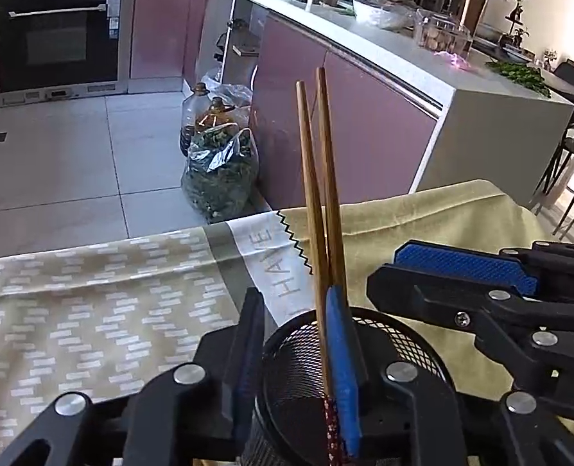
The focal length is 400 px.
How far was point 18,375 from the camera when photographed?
0.667ft

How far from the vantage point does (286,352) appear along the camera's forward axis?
171 mm

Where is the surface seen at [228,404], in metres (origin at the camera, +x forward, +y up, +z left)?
(0.078, -0.037, 0.012)

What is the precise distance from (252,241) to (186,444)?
27.5 centimetres

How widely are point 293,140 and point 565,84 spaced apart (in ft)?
6.33

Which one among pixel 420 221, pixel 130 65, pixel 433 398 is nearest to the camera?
pixel 433 398

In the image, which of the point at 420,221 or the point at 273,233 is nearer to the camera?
the point at 273,233

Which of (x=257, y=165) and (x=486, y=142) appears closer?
(x=486, y=142)

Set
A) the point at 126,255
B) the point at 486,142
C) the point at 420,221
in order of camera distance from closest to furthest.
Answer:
the point at 126,255 < the point at 420,221 < the point at 486,142

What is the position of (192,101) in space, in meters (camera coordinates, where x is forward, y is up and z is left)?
(1.643, 0.576, 0.418)

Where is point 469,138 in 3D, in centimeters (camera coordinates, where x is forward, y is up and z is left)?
(71.2, 18.3, -36.3)

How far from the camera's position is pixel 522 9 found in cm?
362.5

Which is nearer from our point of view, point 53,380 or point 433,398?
point 433,398

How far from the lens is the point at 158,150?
1.78 metres

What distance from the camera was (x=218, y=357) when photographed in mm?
93

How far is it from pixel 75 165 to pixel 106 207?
1.154 ft

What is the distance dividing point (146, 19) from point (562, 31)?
557.8cm

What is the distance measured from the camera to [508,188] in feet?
3.11

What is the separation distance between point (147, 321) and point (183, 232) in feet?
0.30

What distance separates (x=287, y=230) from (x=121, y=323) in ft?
0.55

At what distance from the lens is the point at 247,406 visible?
82 millimetres

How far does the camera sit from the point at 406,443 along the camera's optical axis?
2.70 inches

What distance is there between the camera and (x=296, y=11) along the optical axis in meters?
0.99
